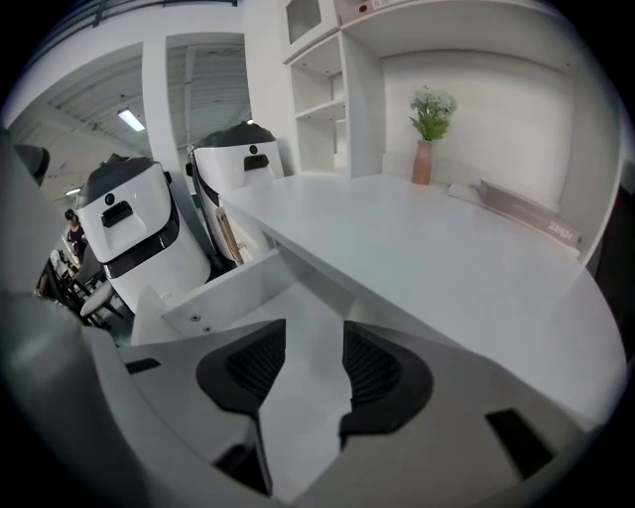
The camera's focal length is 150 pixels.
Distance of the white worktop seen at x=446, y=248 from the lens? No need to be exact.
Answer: It's roughly 5 inches from the lens.
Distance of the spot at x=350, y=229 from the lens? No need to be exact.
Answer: It's roughly 7 inches from the lens.
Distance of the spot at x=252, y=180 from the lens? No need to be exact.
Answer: It's roughly 33 inches from the lens.
